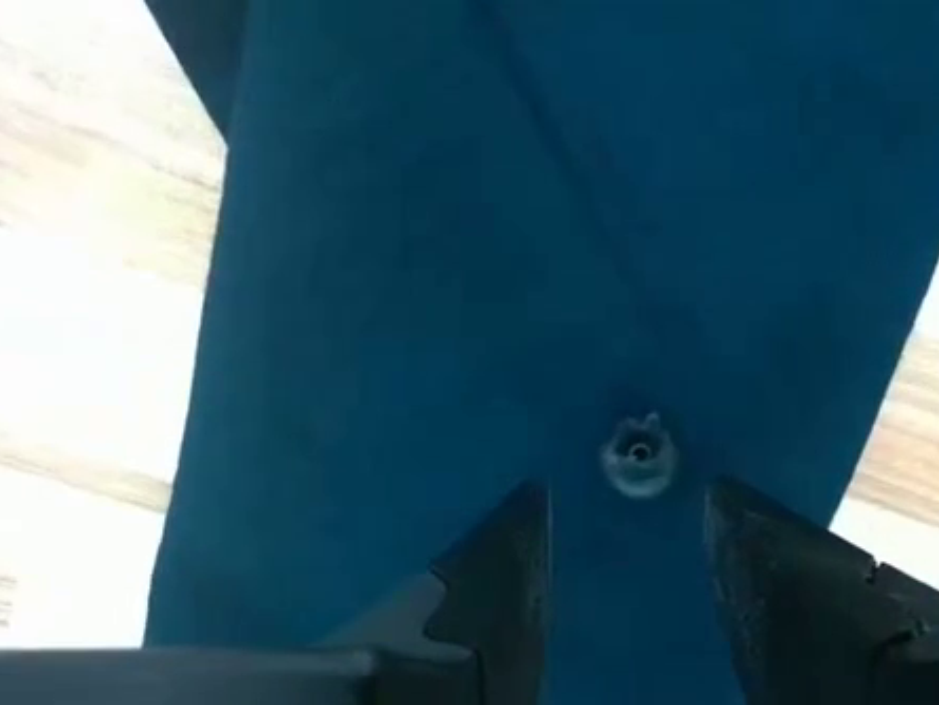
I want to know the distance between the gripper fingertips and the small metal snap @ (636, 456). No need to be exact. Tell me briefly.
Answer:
The distance separating the small metal snap @ (636, 456) from the fingertips is 2 centimeters.
